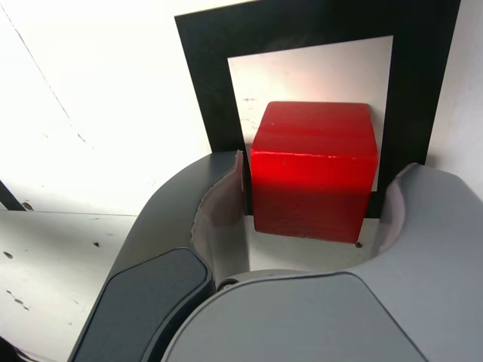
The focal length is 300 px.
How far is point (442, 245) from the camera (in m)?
0.07
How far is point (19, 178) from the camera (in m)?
0.20
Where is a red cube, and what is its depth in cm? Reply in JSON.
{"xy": [314, 150], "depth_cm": 9.6}
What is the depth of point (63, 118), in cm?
16.1
